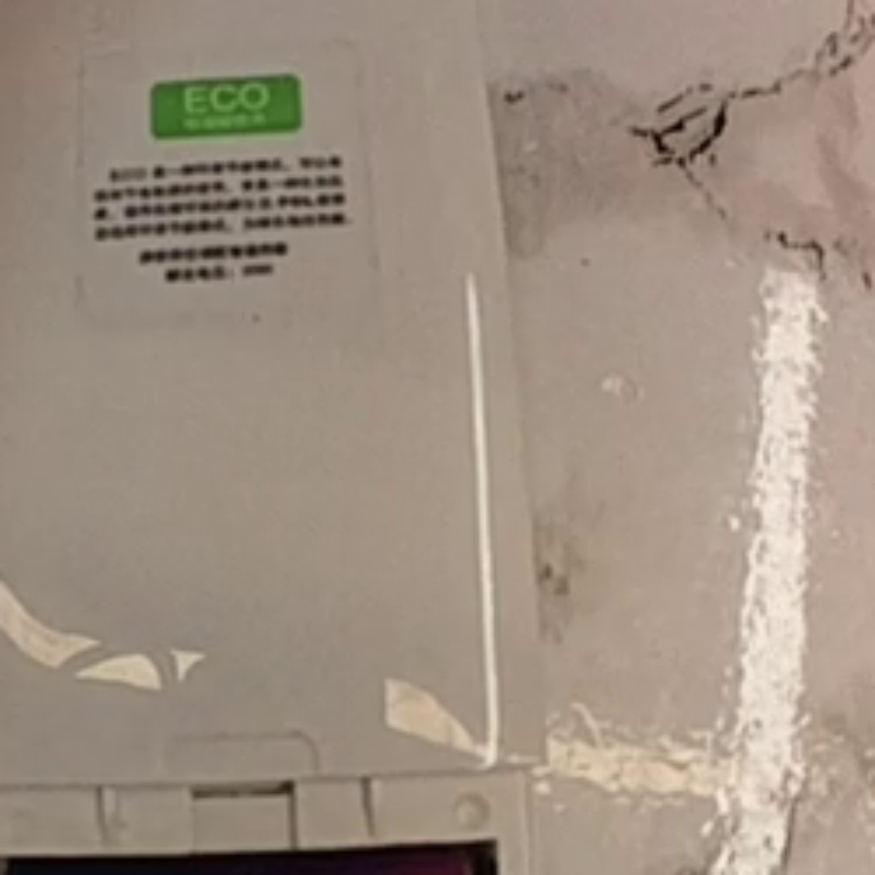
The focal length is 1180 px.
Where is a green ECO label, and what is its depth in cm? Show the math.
Pixel: (201, 103)
Endpoints: (151, 110), (298, 103)
Apparent size = sqrt((298 - 151)**2 + (110 - 103)**2) = 147 px
Real size ~ 1.5 cm
Distance from the camera = focal length * real size / apparent size = 1180 * 1.5 / 147 = 12.0 cm
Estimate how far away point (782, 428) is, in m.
0.12
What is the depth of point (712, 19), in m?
0.14
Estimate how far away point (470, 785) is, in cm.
10.2
